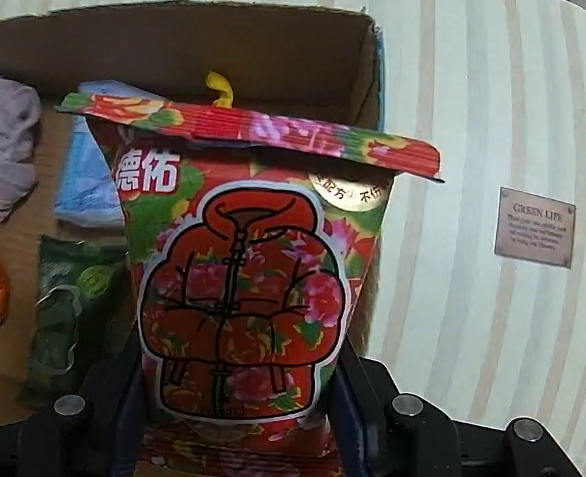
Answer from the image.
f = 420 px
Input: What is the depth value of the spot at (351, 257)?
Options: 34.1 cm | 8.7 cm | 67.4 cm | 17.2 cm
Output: 8.7 cm
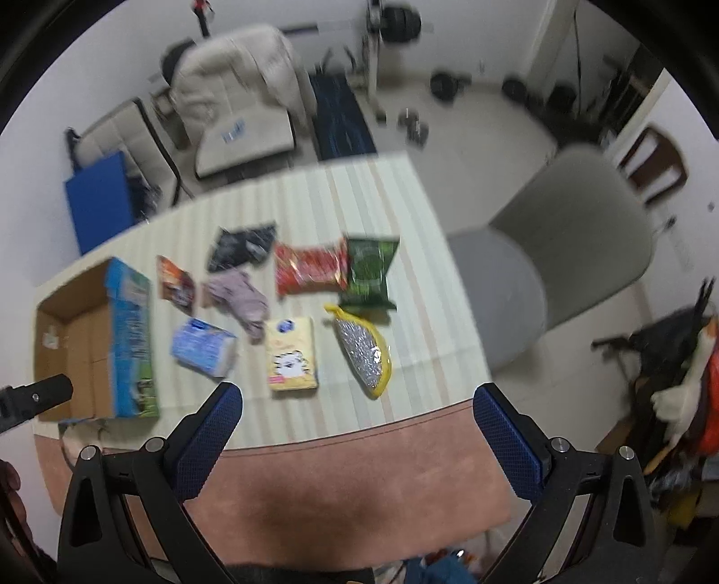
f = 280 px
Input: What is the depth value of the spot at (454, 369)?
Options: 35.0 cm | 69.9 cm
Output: 35.0 cm
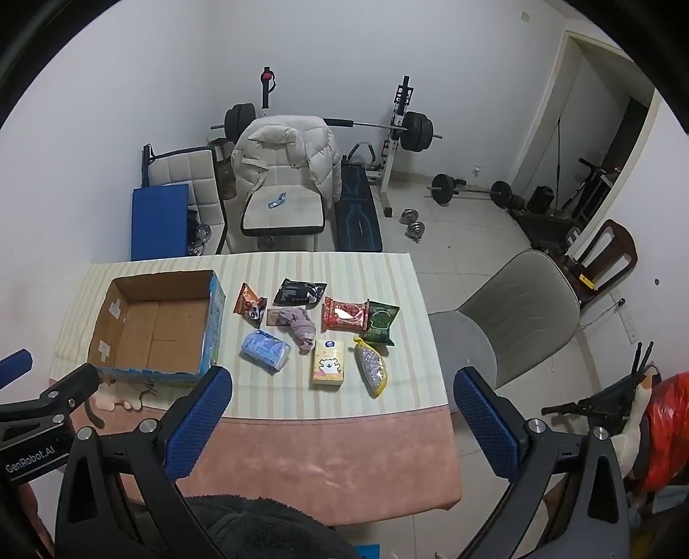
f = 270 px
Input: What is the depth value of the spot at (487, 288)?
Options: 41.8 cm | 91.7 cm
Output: 91.7 cm
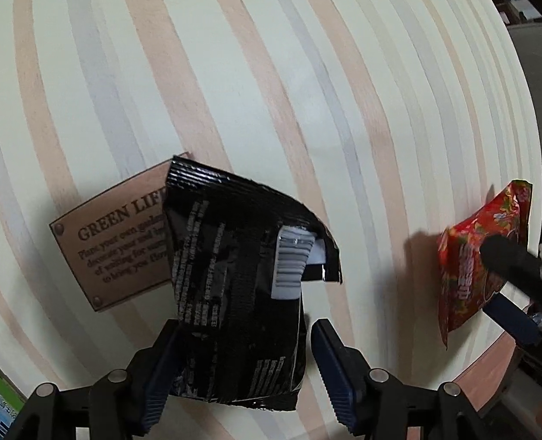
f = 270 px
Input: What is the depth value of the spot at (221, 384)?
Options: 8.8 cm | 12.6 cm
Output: 8.8 cm
